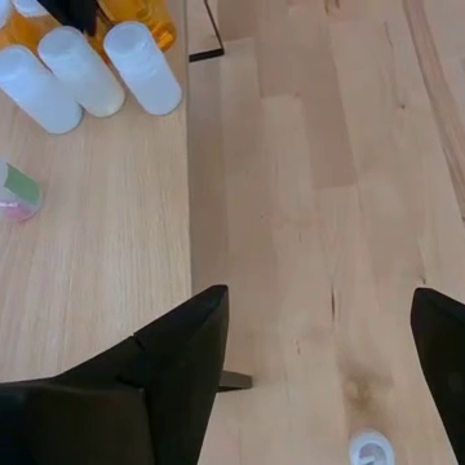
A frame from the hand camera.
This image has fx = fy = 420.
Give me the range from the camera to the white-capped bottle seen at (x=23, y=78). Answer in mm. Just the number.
280
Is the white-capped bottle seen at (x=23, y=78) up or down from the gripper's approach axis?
up
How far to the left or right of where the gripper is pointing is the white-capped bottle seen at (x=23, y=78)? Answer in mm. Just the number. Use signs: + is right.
-187
